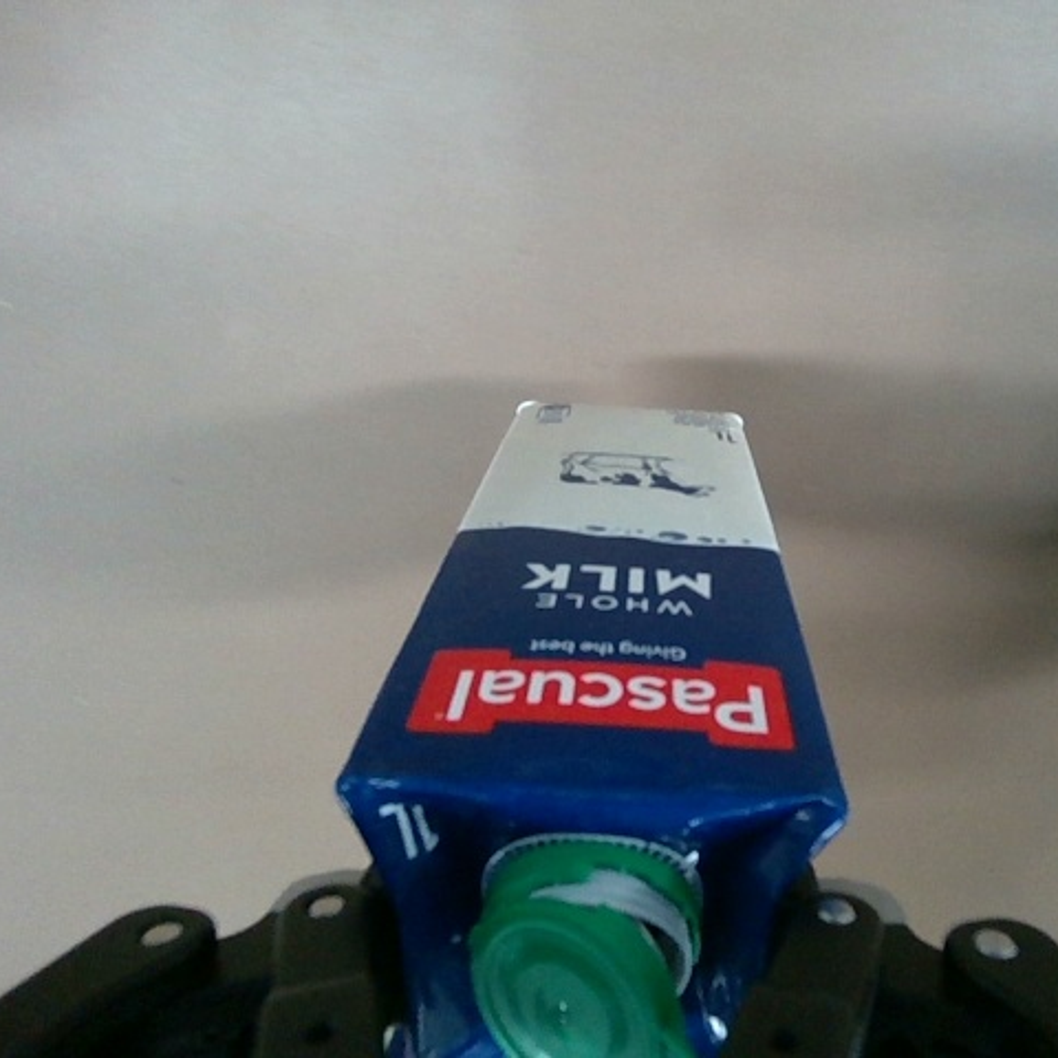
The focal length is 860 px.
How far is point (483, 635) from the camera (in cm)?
13.4
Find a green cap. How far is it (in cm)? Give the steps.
Position in the image: (574, 948)
Endpoints: (472, 947), (697, 947)
Size in the image = 697 − 472 = 225 px
Physical size ≈ 2.8 cm
Depth = focal length × physical size ÷ size in the image = 860 × 2.8 ÷ 225 = 10.7 cm
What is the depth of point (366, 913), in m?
0.115
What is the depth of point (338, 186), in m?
0.357
